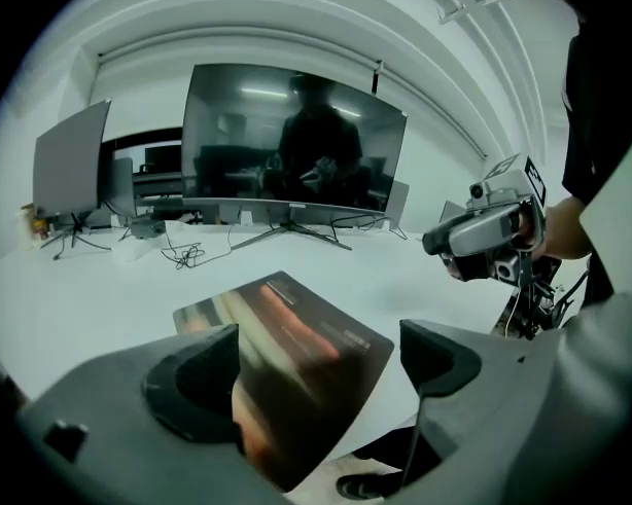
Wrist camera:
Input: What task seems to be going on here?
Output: Someone seems to be using handheld grippers to handle the flat, mat-like item at the edge of the desk.
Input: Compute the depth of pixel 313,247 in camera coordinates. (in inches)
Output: 17.7 inches.
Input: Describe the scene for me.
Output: A white desk in a bright room holds monitors, loose black cables and a flat, dark item with a streaky design. A person in dark clothes stands at the right holding a grey handheld device. Grey jaws with black tips reach in from the bottom of the view.
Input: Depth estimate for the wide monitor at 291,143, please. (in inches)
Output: Somewhere near 13.3 inches.
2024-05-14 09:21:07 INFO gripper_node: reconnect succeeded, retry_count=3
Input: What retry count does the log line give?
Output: 3 retries
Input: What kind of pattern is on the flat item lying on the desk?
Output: Blurred orange and pale streaks on dark
